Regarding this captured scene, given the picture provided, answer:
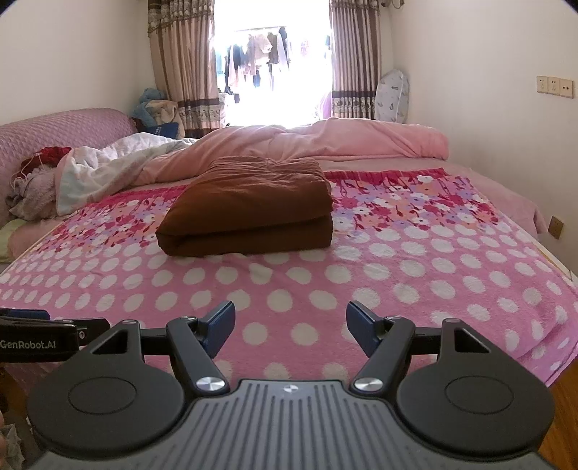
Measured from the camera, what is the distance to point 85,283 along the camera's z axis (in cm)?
35.1

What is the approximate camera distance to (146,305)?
1.034ft

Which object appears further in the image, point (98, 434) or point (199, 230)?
point (199, 230)

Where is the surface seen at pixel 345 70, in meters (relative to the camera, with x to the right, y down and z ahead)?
(0.549, -1.726, 2.293)

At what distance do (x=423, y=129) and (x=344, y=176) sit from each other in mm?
595

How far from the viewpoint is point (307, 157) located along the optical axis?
1.045 meters

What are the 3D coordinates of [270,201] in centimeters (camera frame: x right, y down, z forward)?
(-3.0, -5.8, 39.0)

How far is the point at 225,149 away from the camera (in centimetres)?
100.7

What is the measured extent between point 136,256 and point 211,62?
8.460 ft

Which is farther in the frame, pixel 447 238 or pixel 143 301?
pixel 447 238

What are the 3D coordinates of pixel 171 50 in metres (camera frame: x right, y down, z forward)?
(-1.254, -1.999, 2.094)

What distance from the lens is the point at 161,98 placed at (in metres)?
2.363

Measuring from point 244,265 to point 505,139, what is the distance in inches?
61.06

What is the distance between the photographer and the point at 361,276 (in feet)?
1.184

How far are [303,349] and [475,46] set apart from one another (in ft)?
6.329

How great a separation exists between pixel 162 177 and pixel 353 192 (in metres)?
0.771

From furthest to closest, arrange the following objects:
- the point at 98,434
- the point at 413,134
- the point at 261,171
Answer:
the point at 413,134 > the point at 261,171 > the point at 98,434

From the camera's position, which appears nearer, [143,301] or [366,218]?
[143,301]

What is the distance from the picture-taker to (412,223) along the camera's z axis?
0.492m

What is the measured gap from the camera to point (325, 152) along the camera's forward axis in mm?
1042

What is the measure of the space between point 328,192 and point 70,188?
3.287 ft

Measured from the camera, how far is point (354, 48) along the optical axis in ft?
7.098

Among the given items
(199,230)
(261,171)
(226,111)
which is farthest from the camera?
(226,111)
